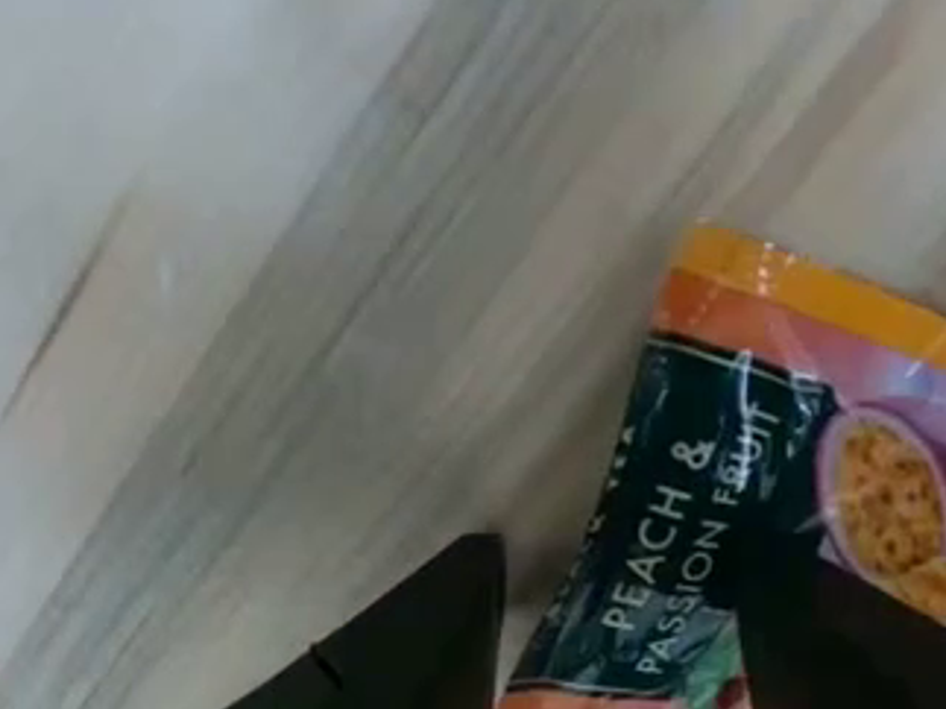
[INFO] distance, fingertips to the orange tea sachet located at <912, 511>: 3.2cm
